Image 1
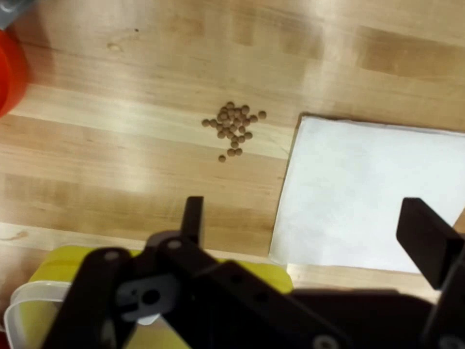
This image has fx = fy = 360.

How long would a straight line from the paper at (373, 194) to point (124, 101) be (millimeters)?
Around 216 mm.
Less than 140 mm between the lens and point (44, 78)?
nope
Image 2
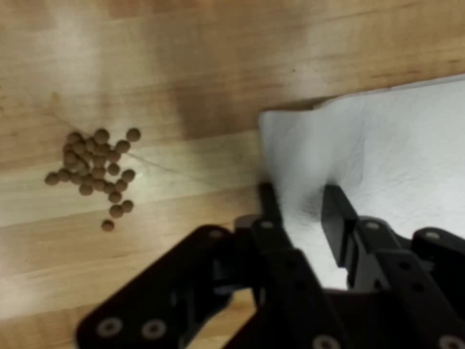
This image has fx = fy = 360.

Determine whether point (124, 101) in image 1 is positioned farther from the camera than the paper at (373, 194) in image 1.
nope
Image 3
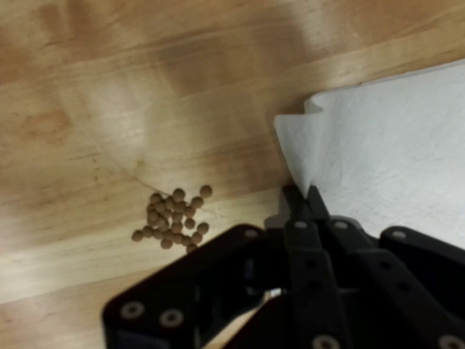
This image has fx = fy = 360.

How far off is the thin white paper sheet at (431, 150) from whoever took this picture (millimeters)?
I'd say 169 mm.
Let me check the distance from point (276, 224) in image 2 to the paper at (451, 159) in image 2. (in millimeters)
I'd say 106 mm.
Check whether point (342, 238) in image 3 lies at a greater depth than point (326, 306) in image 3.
yep
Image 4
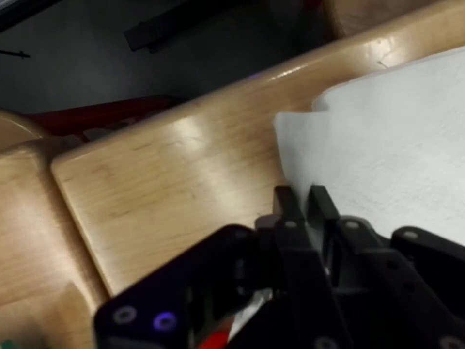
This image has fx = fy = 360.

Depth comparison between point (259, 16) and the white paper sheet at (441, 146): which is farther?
Point (259, 16), I'd say.
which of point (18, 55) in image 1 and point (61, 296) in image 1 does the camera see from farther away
Point (61, 296) in image 1 is more distant.
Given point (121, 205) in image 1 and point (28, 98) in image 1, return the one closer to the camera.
Point (28, 98) in image 1 is in front.
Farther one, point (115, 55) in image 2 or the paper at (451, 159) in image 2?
That would be the paper at (451, 159) in image 2.
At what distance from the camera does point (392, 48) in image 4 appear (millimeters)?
Around 179 mm.
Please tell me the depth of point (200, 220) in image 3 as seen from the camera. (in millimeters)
That's 183 mm.
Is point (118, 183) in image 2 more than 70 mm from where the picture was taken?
yep
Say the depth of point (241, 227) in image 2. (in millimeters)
Maybe 134 mm.
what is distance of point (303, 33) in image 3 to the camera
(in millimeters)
About 158 mm from the camera.
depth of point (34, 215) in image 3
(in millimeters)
Maybe 183 mm.
